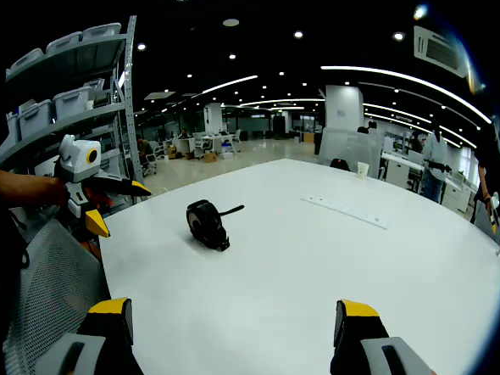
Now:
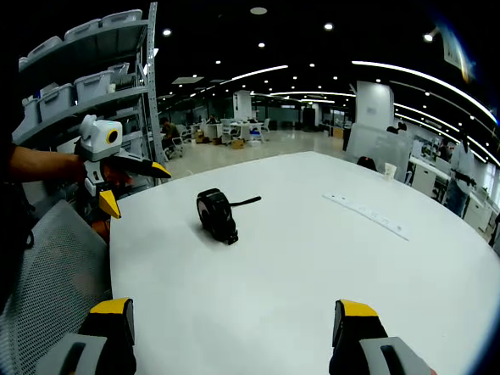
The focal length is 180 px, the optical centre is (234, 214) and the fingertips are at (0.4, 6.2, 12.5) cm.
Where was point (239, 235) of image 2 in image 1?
[230, 242]
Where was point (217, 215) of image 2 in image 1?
[208, 224]
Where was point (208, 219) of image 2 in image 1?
[199, 229]
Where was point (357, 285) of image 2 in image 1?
[346, 282]
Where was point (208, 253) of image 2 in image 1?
[202, 261]
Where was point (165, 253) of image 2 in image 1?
[161, 265]
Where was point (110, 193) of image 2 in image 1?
[96, 212]
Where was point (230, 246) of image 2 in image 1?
[223, 253]
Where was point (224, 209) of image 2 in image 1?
[215, 219]
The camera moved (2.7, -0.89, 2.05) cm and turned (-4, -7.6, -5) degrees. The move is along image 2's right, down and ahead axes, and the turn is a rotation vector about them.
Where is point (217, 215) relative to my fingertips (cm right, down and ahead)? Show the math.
In image 1: (208, 224)
Lens distortion: small
With the camera's turn undone = (208, 224) rotated by (4, 7.6, 5) degrees = (232, 210)
Parallax in x = 232 - 217 = 15 px
Pixels from centre = 232 - 234 = -2 px
Depth = (focal length · move right - pixels from centre · move ahead) / parallax = (180 · 2.7 - (-2) · 2.05) / 15 = (486 - (-4.1)) / 15 = 490.1 / 15 = 32.7 cm
Right of the camera = (x - centre x) · depth / focal length = (217 - 234) · 32.7 / 180 = -3.1 cm
Down from the camera = (y - centre y) · depth / focal length = (215 - 214) · 32.7 / 180 = 0.2 cm
Offset = (right, down, depth) - fingertips = (-3.1, 0.2, 32.7) - (0.4, 6.2, 12.5) = (-3.5, -6.0, 20.2) cm
If I closed now, would that point be between the fingertips? no
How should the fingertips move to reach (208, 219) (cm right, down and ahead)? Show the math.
In image 1: (199, 229)
Lens distortion: small
With the camera's turn undone = (199, 229) rotated by (4, 7.6, 5) degrees = (223, 214)
Parallax in x = 223 - 208 = 15 px
Pixels from centre = 223 - 234 = -11 px
Depth = (focal length · move right - pixels from centre · move ahead) / parallax = (180 · 2.7 - (-11) · 2.05) / 15 = (486 - (-22.55)) / 15 = 508.55 / 15 = 33.9 cm
Right of the camera ≈ -5.1 cm
Down from the camera ≈ 0.9 cm
Offset = (right, down, depth) - fingertips = (-5.1, 0.9, 33.9) - (0.4, 6.2, 12.5) = (-5.5, -5.3, 21.4) cm
If I closed now, would that point be between the fingertips? no
